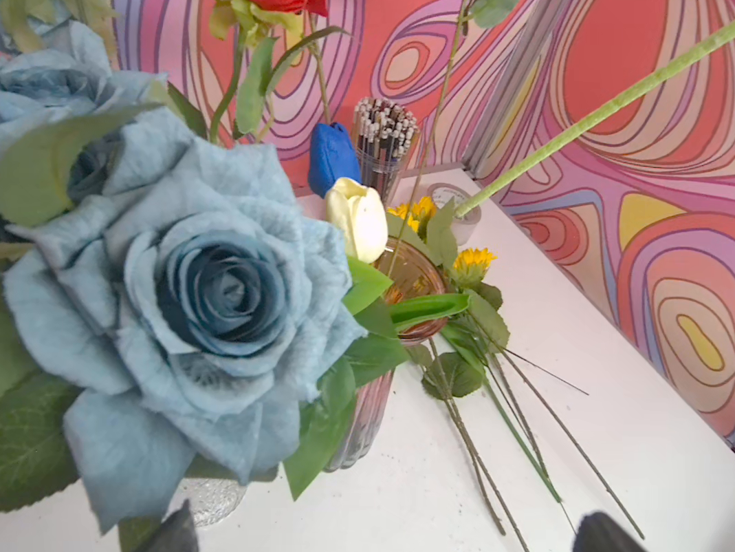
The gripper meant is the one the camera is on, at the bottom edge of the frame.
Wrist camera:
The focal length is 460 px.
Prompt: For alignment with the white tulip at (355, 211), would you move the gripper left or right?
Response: left

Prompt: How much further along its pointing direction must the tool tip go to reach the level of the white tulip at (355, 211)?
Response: 5.9 in

